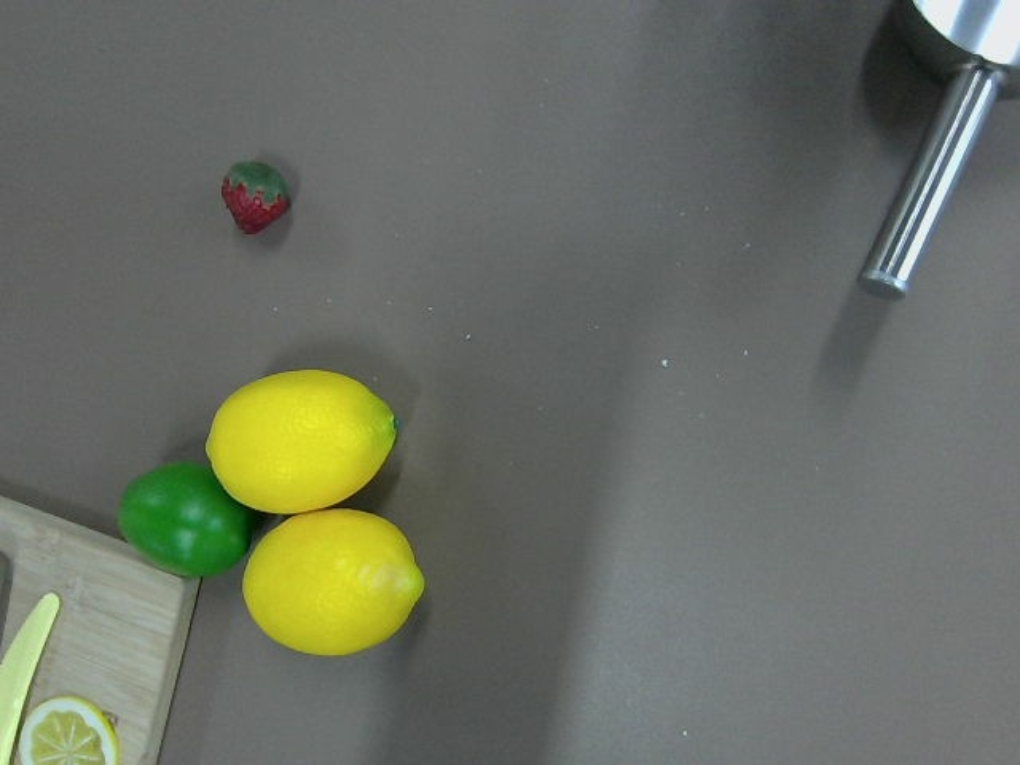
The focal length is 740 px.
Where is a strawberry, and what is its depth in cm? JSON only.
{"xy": [252, 190], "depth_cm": 36.4}
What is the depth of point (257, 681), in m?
0.393
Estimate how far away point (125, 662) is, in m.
0.392
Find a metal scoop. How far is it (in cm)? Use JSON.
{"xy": [965, 40], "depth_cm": 28.2}
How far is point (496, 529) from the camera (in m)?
0.367
